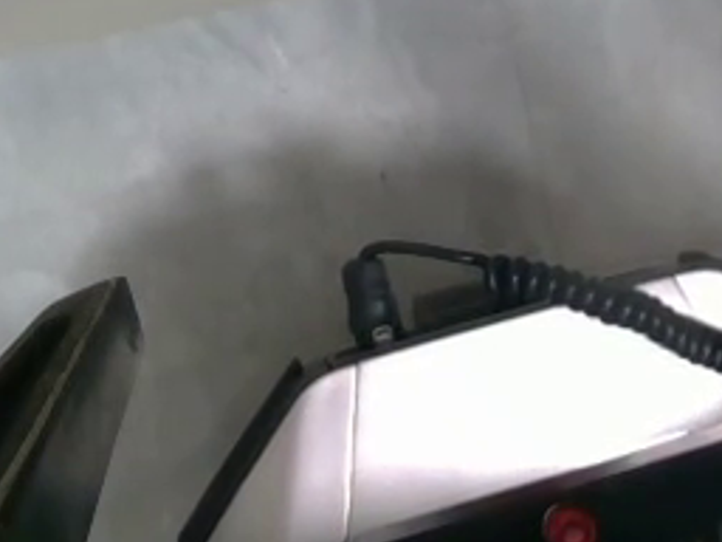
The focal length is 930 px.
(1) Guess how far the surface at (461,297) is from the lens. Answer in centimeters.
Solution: 50.0cm
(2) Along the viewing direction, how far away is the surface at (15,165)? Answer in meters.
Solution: 0.672m
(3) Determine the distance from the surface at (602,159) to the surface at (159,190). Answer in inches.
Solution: 13.3in
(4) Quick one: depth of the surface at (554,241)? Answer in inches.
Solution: 28.3in
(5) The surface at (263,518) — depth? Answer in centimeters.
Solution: 46.7cm
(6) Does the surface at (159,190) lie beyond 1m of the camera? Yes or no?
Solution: no
